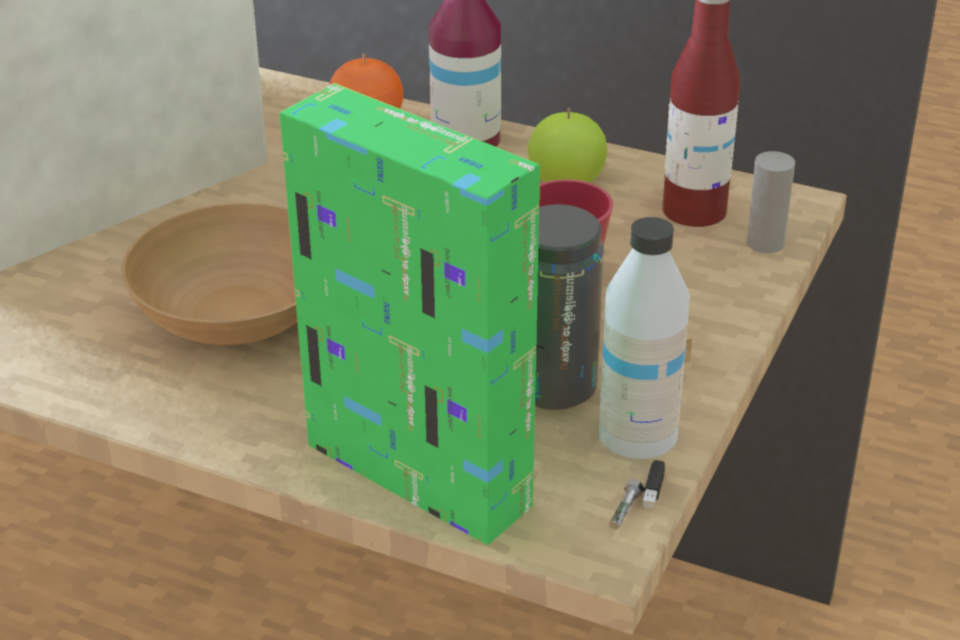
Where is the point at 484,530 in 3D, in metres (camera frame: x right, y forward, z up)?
(0.003, 1.130, -0.148)

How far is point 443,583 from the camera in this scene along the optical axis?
225.9 cm

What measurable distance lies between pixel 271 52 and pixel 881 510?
43.55 inches

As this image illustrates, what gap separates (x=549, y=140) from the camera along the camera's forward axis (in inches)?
58.59

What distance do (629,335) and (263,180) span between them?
1.725 ft

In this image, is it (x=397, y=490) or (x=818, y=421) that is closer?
(x=397, y=490)

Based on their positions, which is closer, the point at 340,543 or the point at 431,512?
the point at 431,512

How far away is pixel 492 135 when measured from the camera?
1581 millimetres

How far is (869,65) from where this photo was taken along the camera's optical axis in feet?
5.78

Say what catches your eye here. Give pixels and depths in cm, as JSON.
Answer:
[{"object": "bottle", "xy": [644, 346], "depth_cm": 115.1}, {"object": "bolt", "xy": [630, 494], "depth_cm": 116.5}]

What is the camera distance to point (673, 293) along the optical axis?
1138 millimetres

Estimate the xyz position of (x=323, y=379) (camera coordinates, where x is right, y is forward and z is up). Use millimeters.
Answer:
(-114, 1170, -43)

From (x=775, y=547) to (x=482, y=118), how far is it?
35.97 inches

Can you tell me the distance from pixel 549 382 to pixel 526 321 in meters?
0.18

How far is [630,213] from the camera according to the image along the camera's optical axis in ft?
4.90

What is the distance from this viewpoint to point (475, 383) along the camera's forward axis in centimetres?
105.9

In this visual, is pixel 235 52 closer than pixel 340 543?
Yes

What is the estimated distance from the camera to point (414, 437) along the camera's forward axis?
3.712ft
